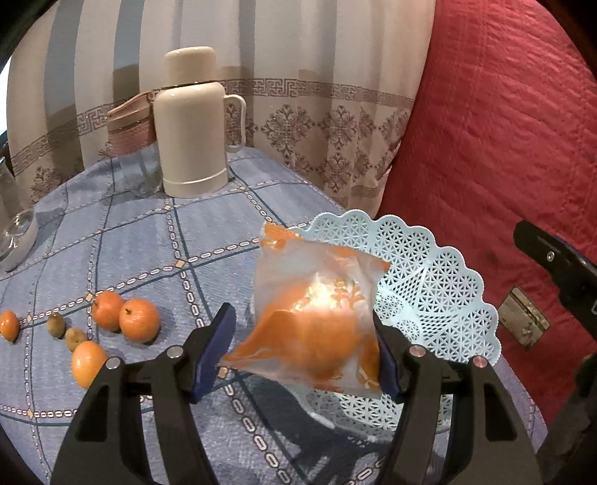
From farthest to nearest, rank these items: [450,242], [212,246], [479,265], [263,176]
[450,242] → [479,265] → [263,176] → [212,246]

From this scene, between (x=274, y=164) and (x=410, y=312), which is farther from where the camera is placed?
(x=274, y=164)

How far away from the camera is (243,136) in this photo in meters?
0.35

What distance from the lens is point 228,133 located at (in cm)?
55.8

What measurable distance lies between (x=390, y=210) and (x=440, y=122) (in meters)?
0.49

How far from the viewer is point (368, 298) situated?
9.0 centimetres

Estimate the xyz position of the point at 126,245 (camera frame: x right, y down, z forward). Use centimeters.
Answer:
(-22.2, 0.0, 24.1)

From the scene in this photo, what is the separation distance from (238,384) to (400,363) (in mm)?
131

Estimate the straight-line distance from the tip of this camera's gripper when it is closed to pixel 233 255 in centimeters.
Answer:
14.1

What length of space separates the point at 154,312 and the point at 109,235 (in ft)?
0.60

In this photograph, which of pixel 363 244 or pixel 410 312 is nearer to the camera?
pixel 410 312

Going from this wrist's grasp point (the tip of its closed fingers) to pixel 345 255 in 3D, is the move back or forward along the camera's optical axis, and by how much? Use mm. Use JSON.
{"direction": "back", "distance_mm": 25}

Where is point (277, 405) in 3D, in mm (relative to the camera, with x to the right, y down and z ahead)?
(-14, 117, 139)

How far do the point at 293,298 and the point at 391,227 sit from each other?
0.19 meters

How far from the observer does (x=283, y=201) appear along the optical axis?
34.0cm

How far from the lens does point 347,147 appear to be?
0.70m

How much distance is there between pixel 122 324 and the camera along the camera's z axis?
144 millimetres

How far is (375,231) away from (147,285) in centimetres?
25.5

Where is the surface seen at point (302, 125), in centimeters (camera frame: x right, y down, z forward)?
(2.0, -38.1, 65.8)

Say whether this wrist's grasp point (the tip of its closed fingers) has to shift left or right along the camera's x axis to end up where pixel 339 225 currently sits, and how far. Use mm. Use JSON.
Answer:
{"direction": "right", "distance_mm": 46}

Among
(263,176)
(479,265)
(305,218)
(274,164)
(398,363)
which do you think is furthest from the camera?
(479,265)

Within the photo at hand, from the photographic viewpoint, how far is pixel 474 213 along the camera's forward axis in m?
0.68

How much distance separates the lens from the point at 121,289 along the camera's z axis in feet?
0.64

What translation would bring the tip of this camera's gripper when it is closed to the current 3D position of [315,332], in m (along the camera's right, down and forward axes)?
(0.007, -0.004, -0.053)

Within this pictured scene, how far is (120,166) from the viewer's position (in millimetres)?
360

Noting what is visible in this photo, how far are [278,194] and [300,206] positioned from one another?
0.05 meters

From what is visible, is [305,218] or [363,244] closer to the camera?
[363,244]
